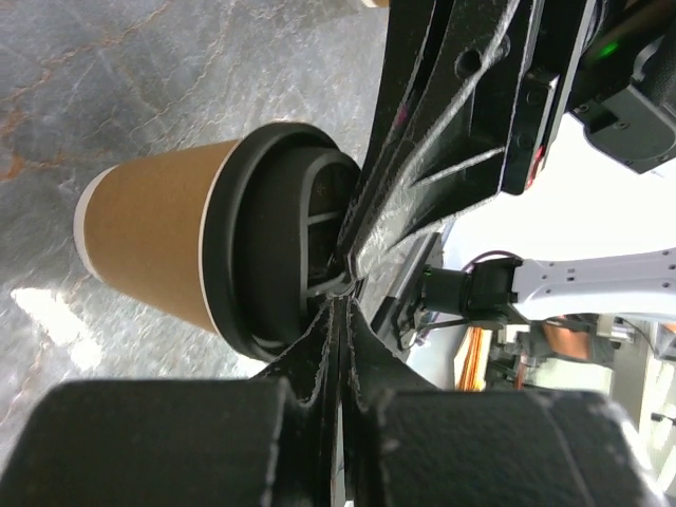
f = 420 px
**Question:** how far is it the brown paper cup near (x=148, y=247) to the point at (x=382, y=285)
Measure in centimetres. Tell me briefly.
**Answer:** roughly 37.2 cm

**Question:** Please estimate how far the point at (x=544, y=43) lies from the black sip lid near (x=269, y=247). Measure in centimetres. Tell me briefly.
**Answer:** Approximately 12.6 cm.

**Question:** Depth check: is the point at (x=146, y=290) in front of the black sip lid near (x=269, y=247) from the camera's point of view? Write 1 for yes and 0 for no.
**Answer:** 0

